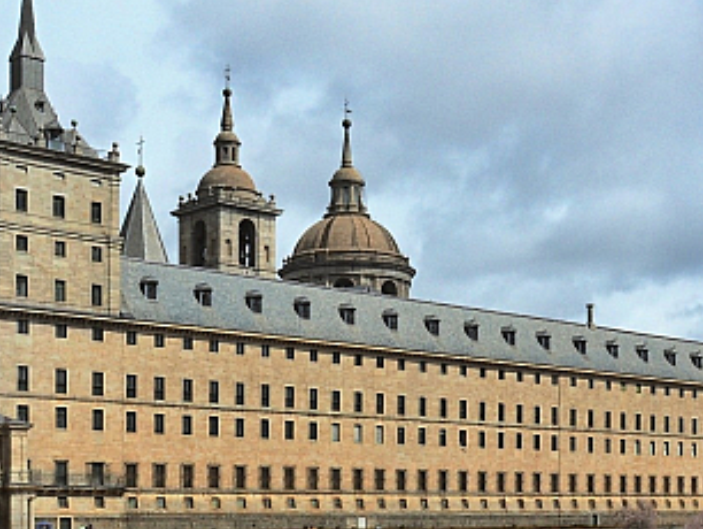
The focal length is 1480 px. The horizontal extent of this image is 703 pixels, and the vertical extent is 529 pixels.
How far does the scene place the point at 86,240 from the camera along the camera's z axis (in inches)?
2925

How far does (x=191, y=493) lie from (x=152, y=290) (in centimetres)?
1088

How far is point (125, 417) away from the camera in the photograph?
7442 cm

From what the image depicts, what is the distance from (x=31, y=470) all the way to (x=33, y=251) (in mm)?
10611

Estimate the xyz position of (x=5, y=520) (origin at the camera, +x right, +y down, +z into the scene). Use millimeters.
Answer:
(-15620, 11580, 66751)

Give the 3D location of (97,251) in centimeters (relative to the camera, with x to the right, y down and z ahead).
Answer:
(-1279, -62, 7477)

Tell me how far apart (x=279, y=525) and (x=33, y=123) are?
23.8m

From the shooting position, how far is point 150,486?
7497cm

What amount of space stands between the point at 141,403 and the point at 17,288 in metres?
9.04

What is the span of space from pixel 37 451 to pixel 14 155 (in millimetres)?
14244

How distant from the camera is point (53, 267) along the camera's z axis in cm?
7278

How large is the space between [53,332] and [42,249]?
4073mm

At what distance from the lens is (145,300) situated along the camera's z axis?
77838 millimetres

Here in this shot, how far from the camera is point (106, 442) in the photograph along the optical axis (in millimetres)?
73208

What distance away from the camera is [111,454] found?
73310 millimetres

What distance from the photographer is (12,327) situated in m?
70.3

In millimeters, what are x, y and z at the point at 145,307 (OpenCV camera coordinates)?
(-10730, 2230, 77326)

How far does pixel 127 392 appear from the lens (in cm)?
7495
